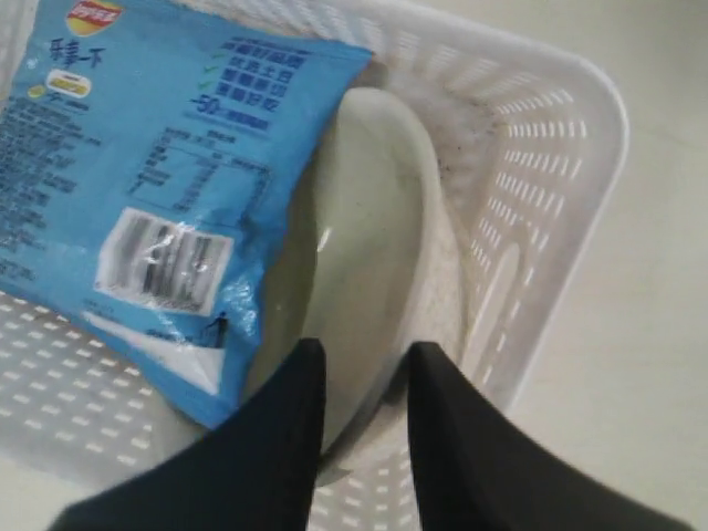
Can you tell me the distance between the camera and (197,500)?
6.0 centimetres

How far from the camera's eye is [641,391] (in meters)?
0.22

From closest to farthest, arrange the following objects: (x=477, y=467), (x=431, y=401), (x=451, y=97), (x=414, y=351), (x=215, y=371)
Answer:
1. (x=477, y=467)
2. (x=431, y=401)
3. (x=414, y=351)
4. (x=215, y=371)
5. (x=451, y=97)

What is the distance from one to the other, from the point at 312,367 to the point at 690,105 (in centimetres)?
16.9

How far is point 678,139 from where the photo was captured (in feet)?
0.64

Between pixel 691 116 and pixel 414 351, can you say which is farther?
pixel 691 116

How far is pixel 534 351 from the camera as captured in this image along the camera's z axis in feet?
0.71

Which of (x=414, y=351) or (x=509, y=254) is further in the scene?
(x=509, y=254)

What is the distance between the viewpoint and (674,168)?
0.20 metres

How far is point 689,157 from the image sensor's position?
196mm

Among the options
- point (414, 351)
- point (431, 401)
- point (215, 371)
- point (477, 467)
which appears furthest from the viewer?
point (215, 371)

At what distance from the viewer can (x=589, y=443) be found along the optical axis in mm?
226

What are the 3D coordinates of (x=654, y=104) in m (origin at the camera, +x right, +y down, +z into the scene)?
(0.106, -0.049, 0.193)

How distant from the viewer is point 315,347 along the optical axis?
0.12m

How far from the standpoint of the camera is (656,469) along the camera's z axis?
22.5 cm

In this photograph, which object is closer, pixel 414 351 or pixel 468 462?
pixel 468 462

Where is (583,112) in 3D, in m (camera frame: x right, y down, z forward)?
(0.083, -0.047, 0.197)

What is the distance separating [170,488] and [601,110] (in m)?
0.19

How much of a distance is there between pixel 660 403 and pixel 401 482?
0.11 meters

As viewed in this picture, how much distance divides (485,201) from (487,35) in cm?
5.9

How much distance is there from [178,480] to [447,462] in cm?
3.8

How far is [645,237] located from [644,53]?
6.5 centimetres

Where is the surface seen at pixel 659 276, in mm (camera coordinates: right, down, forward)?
(115, 12, 207)
